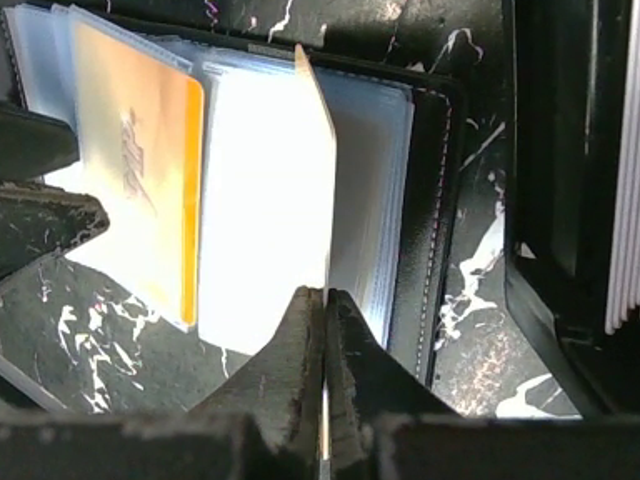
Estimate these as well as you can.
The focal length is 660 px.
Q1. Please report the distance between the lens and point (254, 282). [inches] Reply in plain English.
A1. The range from the camera to point (254, 282) is 8.1 inches.

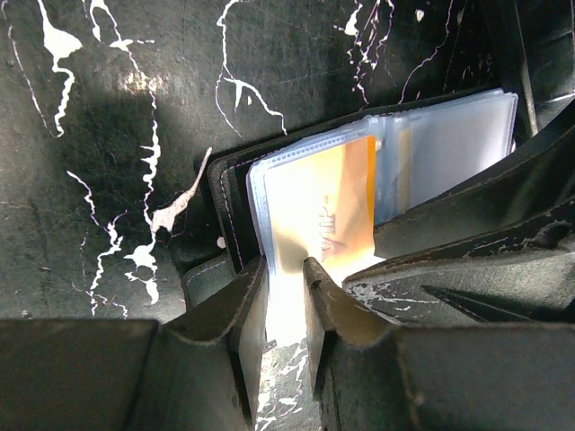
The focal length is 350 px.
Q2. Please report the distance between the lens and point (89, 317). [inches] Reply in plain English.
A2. The range from the camera to point (89, 317) is 4.9 inches.

